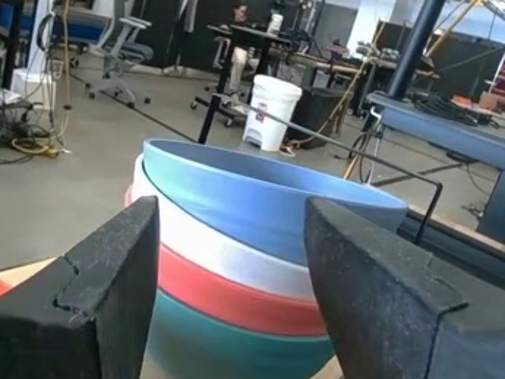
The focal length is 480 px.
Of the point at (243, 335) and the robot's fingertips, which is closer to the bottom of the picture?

The point at (243, 335).

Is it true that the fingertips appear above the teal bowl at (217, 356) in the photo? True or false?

True.

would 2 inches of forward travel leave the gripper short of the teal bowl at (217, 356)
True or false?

True.

